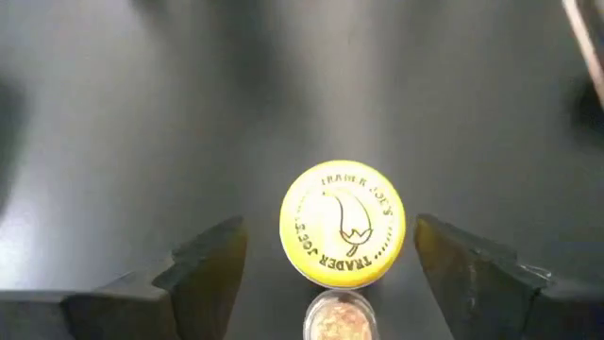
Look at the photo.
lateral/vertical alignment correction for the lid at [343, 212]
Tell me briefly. Roughly 0.005 m to the right and 0.001 m up.
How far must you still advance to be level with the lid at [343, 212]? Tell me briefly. Still 0.009 m.
